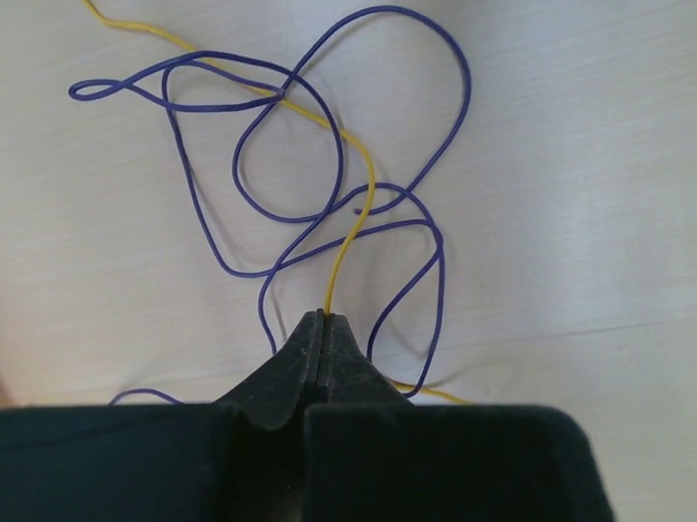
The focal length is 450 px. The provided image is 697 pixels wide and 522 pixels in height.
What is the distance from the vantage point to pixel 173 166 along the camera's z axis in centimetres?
17.8

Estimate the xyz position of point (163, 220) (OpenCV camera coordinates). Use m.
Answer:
(-0.076, -0.017, 0.184)

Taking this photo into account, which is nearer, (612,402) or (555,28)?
(555,28)

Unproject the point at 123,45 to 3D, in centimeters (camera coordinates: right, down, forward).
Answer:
(-8.5, -8.1, 17.0)

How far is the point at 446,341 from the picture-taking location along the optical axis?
0.174 meters

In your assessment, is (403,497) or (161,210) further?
(161,210)

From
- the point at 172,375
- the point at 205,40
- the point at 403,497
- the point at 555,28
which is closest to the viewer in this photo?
the point at 403,497

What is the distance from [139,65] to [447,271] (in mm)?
140

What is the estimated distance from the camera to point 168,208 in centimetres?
18.2

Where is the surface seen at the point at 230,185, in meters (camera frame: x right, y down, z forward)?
(-0.046, -0.029, 0.176)

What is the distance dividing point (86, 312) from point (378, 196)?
14.2 cm

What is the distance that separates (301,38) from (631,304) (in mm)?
149

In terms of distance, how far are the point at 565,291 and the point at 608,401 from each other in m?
0.047

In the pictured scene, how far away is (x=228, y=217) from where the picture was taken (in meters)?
0.179

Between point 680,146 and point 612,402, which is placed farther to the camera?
point 612,402

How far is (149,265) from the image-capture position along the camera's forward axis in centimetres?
19.0

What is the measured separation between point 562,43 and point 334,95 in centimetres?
7.6

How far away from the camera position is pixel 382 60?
15.6 centimetres

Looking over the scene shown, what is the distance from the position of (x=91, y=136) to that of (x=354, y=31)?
0.112m

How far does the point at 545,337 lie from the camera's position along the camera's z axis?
0.167m

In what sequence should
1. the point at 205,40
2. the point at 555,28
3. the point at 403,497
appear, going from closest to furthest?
the point at 403,497 → the point at 555,28 → the point at 205,40

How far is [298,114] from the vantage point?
0.540 ft

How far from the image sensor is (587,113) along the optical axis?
149 millimetres
